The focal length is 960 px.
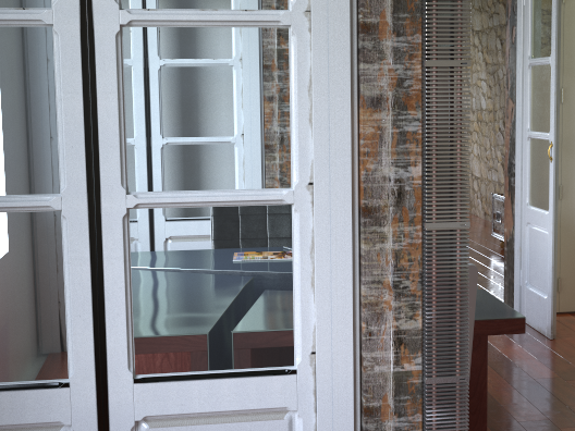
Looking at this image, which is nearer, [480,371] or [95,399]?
[95,399]

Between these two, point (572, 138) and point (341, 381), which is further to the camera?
point (572, 138)

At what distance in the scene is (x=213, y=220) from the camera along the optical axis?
7.79 ft

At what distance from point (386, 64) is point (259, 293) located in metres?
0.64

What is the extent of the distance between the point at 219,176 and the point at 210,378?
50cm

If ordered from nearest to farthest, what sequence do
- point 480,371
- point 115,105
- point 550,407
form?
point 115,105 < point 480,371 < point 550,407

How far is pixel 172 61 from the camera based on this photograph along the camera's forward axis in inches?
91.3

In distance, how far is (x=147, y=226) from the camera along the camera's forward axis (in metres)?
2.36

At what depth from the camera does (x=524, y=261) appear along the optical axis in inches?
231

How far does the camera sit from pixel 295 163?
237 cm

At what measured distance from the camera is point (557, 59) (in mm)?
5254

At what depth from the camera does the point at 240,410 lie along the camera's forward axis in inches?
95.6

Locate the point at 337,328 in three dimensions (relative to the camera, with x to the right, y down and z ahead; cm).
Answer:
(12, 28, 241)

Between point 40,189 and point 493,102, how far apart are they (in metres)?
8.57

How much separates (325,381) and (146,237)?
0.57 m

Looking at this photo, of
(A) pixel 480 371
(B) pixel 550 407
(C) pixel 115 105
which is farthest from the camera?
(B) pixel 550 407

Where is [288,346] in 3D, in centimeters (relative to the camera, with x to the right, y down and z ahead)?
(0, 33, 243)

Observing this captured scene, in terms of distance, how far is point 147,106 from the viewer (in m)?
2.33

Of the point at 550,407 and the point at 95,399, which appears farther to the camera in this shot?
the point at 550,407

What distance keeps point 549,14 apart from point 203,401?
376 cm

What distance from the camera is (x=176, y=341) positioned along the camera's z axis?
2.40 metres

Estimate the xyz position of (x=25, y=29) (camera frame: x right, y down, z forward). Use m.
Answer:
(-0.60, -0.43, 2.28)

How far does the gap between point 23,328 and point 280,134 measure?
0.77 metres
